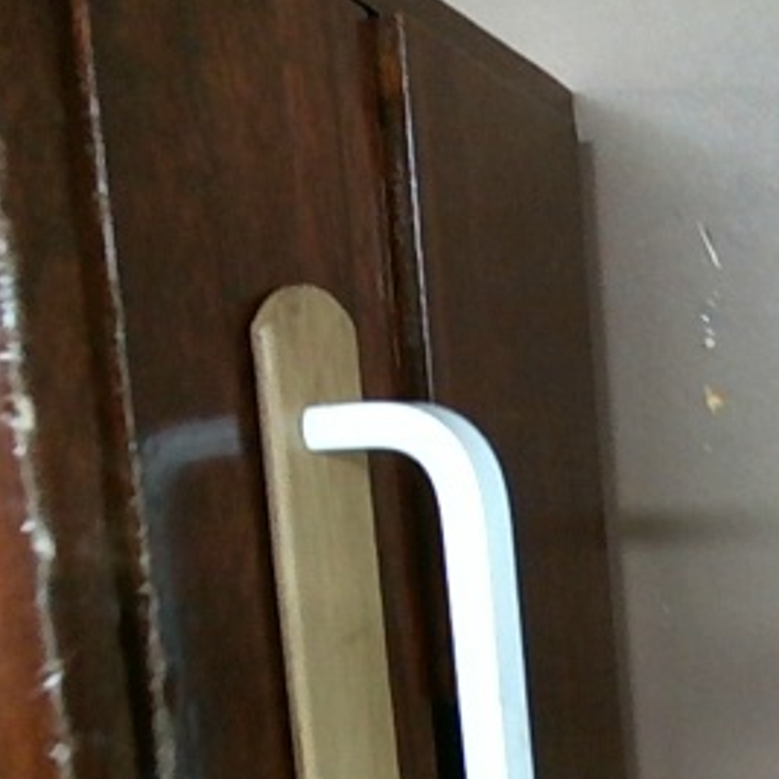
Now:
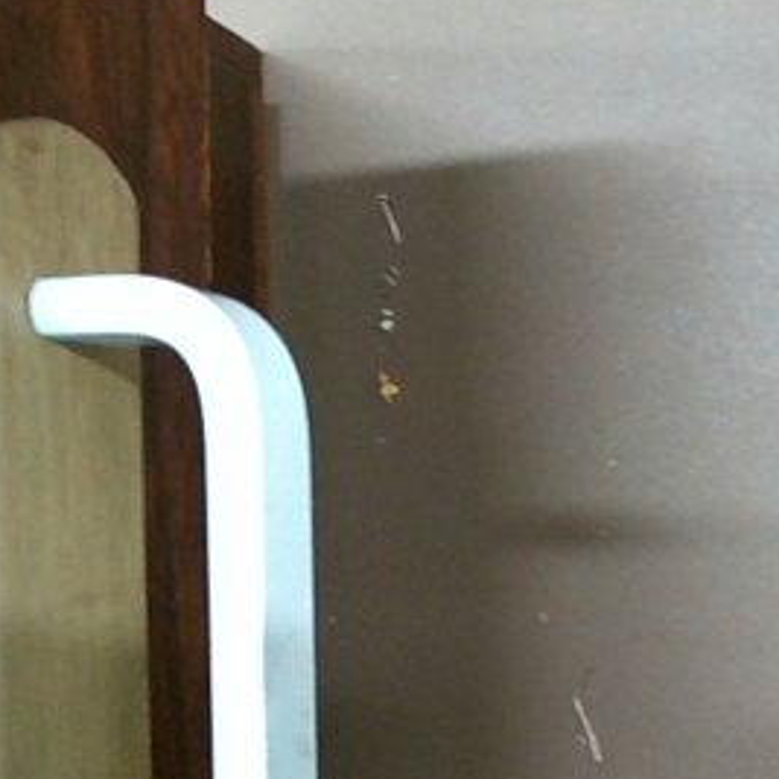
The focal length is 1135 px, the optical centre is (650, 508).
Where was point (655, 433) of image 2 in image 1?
out of view
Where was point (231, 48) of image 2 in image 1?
[548, 89]
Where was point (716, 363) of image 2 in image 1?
out of view
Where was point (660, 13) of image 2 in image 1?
out of view
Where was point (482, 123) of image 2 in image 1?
out of view
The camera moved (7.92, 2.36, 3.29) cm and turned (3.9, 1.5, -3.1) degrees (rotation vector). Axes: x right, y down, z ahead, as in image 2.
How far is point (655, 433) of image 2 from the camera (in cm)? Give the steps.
Same point in image 1: out of view, so can't triangulate
Estimated depth ≈ 28.0 cm
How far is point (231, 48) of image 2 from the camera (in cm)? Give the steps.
Same point in image 1: (548, 89)
Lens distortion: small
Without the rotation = (548, 89) rotated by (-3.9, -1.5, 3.1) degrees = (541, 168)
Shift in x = 541 - 231 = 310 px
Pixels from centre = 541 - 650 = -109 px
Depth = (focal length · move right - pixels from centre · move ahead) / shift = (1135 · 7.92 - (-109) · 3.29) / 310 = (8989.2 - (-358.61)) / 310 = 9347.81 / 310 = 30.2 cm
